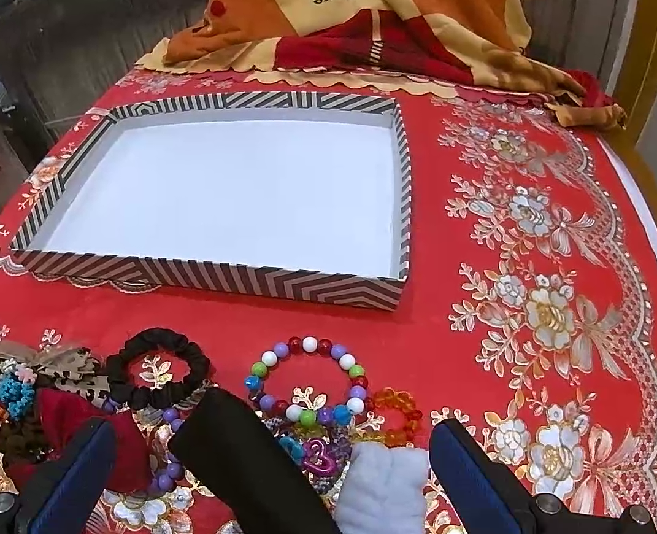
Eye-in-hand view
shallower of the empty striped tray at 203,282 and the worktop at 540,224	empty striped tray
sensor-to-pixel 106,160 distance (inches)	14.5
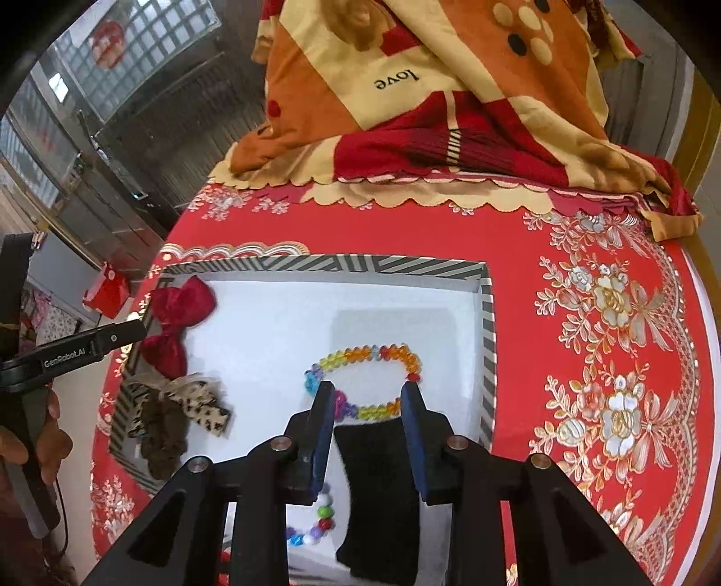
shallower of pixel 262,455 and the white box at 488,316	pixel 262,455
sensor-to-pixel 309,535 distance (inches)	5.8
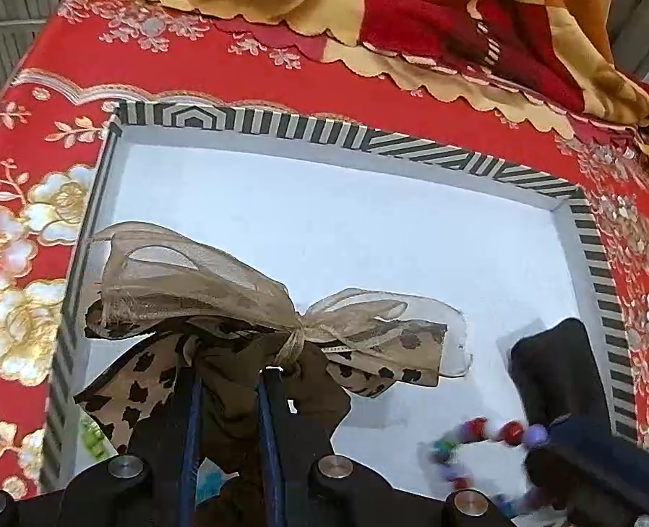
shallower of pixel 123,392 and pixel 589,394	pixel 123,392
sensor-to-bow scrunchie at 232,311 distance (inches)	4.5
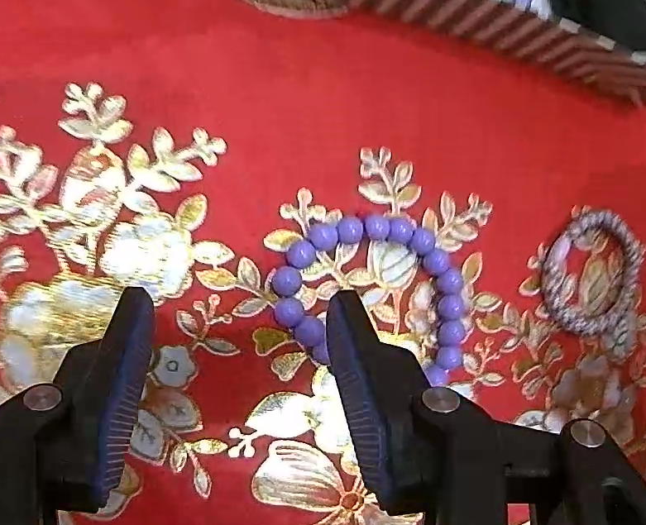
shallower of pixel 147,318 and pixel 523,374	pixel 147,318
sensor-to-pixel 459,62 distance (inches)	7.7
